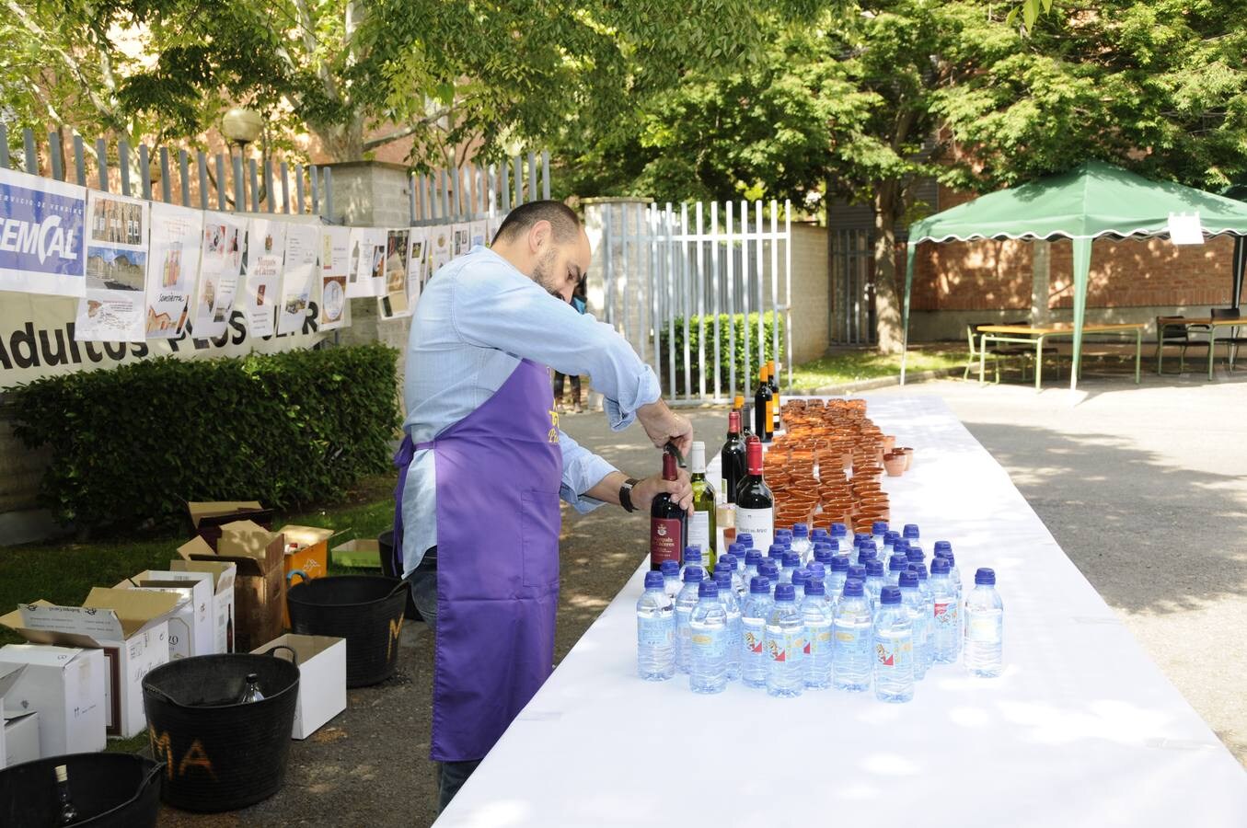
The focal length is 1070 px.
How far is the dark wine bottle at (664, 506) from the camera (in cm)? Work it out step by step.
Edges: (663, 453), (661, 568)
Actual size ≈ 30.7 cm
Size in pixels = √((663 - 661)² + (568 - 453)²) = 115 px
Depth = focal length · actual size / size in pixels = 1070 · 30.7 / 115 = 285.6 cm
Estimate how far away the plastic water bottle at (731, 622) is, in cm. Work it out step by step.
Edges: (719, 563), (737, 678)
Actual size ≈ 24.9 cm
Size in pixels = √((737 - 719)² + (678 - 563)²) = 116 px
Depth = focal length · actual size / size in pixels = 1070 · 24.9 / 116 = 229.7 cm
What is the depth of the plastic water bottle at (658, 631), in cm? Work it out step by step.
Edges: (654, 571), (656, 680)
Actual size ≈ 23.7 cm
Size in pixels = √((656 - 654)² + (680 - 571)²) = 109 px
Depth = focal length · actual size / size in pixels = 1070 · 23.7 / 109 = 232.7 cm
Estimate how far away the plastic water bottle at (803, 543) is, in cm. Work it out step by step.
Edges: (803, 522), (803, 563)
Actual size ≈ 10.8 cm
Size in pixels = 563 - 522 = 41 px
Depth = focal length · actual size / size in pixels = 1070 · 10.8 / 41 = 281.9 cm
